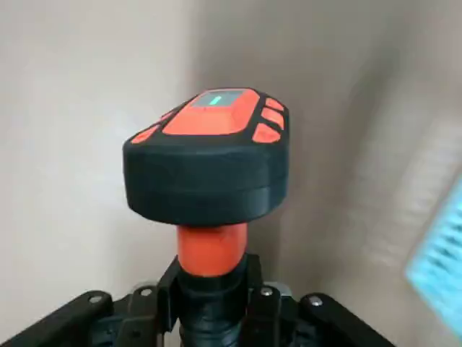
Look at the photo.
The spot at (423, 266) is 3.0 cm above the floor.
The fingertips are 21.4 cm off the floor.
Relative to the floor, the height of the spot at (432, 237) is 1.8 cm.
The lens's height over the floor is 34.4 cm.
